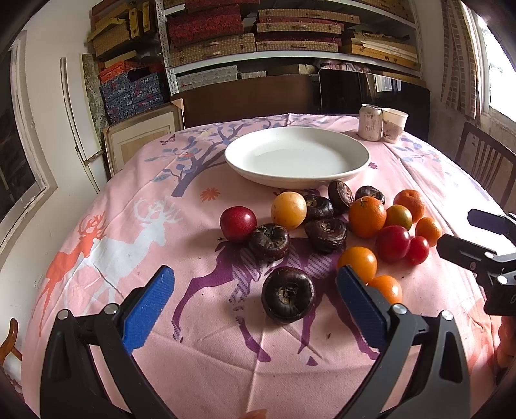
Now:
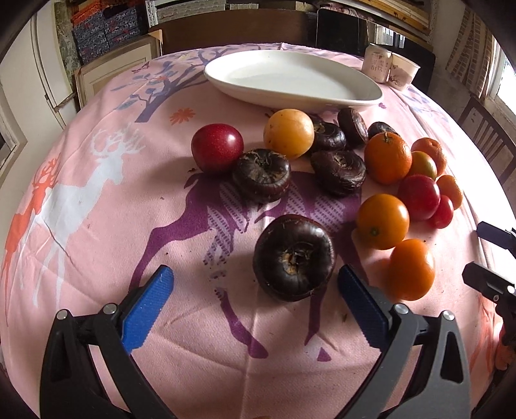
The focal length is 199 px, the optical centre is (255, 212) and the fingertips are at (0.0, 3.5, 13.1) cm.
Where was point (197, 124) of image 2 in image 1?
[222, 202]
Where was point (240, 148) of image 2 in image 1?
[253, 224]
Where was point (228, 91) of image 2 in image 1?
[245, 175]
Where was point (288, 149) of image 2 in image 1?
[287, 222]
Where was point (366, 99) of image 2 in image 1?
[354, 167]
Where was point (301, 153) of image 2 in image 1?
[297, 225]
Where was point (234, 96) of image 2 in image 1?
[249, 179]
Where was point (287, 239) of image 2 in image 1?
[281, 281]
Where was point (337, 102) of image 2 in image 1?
[327, 178]
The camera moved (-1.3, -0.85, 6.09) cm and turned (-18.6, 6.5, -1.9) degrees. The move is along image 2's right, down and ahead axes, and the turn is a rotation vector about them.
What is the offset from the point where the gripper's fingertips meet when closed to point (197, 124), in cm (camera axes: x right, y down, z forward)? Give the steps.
In image 1: (222, 202)
Lens distortion: too large to triangulate
Estimated depth ~ 19.1 cm
Right of the camera ~ -6.1 cm
Down from the camera ~ -9.4 cm
Offset = (right, down, depth) - fingertips = (-6.1, -9.4, 19.1) - (0.0, 3.5, 13.1) = (-6.1, -12.9, 6.0) cm
Would closing now pinch that exact spot? no
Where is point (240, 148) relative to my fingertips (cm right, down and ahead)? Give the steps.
In image 1: (253, 224)
Lens distortion: too large to triangulate
Estimated depth ~ 13.7 cm
Right of the camera ~ -1.1 cm
Down from the camera ~ -4.6 cm
Offset = (right, down, depth) - fingertips = (-1.1, -4.6, 13.7) - (0.0, 3.5, 13.1) = (-1.1, -8.1, 0.6) cm
Would closing now pinch that exact spot? no
